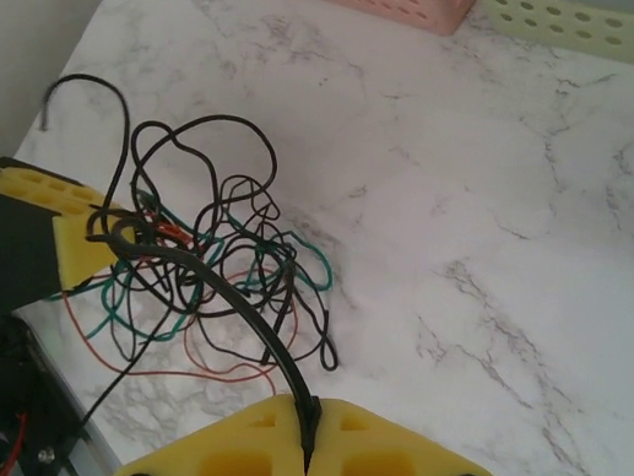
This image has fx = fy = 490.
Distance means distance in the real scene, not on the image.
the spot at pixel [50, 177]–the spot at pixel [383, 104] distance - 21.4 cm.
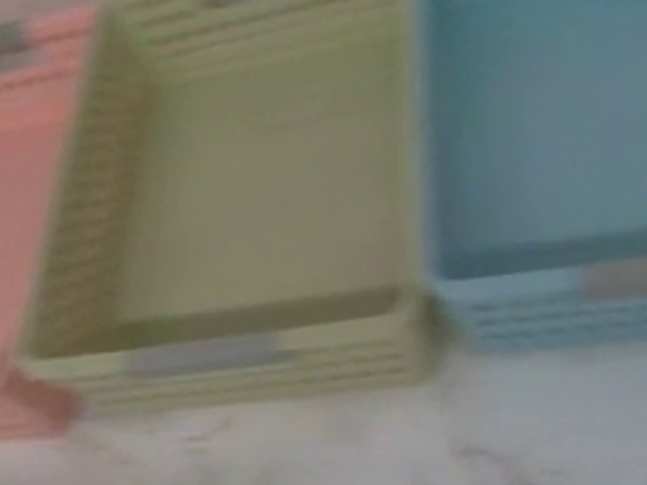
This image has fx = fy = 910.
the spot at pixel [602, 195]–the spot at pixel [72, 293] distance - 29.7 cm.
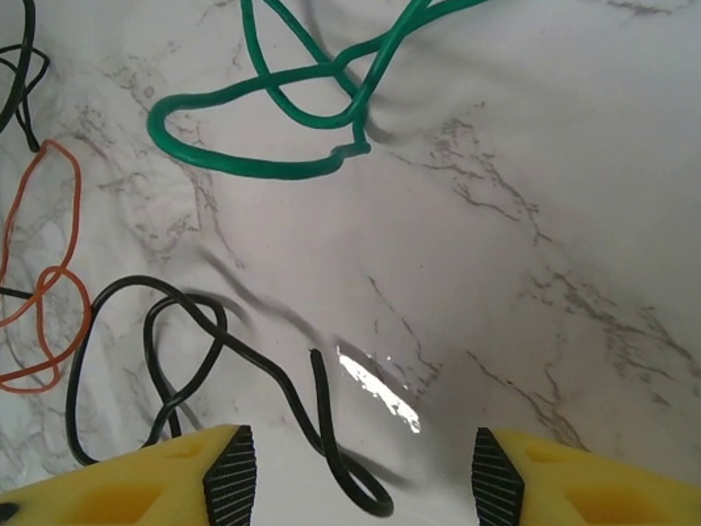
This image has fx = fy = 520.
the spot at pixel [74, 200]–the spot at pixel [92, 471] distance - 14.9 cm.
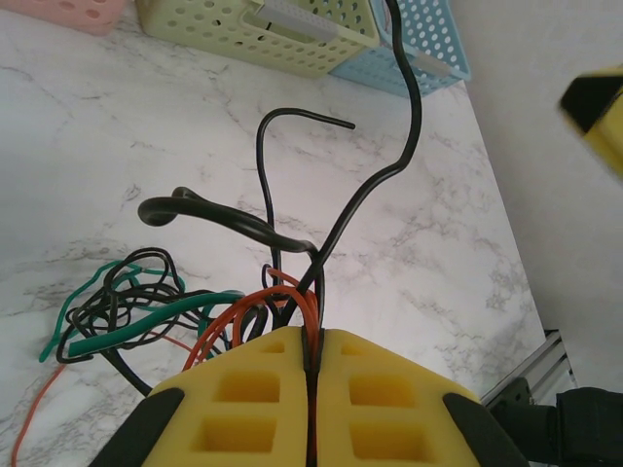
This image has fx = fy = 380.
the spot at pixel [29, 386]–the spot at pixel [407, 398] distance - 21.5 cm.
